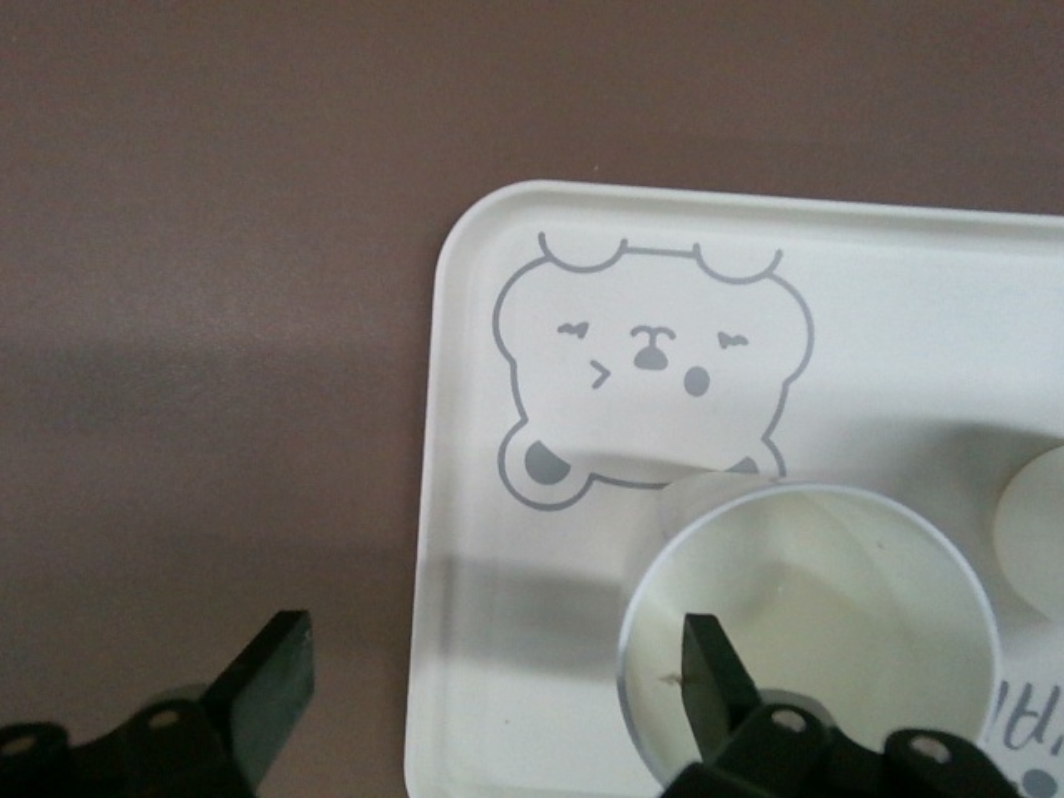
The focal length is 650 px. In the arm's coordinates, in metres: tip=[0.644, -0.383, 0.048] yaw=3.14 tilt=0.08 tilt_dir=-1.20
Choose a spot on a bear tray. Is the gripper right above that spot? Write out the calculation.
Bear tray: pixel (484, 501)
Going straight down, the gripper lands at: (510, 591)
Error right in the picture ~ -0.008 m
Error up in the picture ~ 0.030 m
Picture right, in the arm's axes = (cos(yaw), sin(yaw)) = (cos(3.14), sin(3.14)) = (-1.000, 0.002)
Picture up, in the arm's axes = (-sin(yaw), cos(yaw)) = (-0.002, -1.000)
Move = error right * picture right + error up * picture up = -0.008 * (-1.000, 0.002) + 0.030 * (-0.002, -1.000) = (0.008, -0.030) m
Goal = tip + move = (0.644, -0.383) + (0.008, -0.030) = (0.652, -0.413) m
Distance to move = sqrt(0.008**2 + (-0.030)**2) = 0.031 m
Lined up (within 0.02 m)? 0.031 >= 0.02, so no
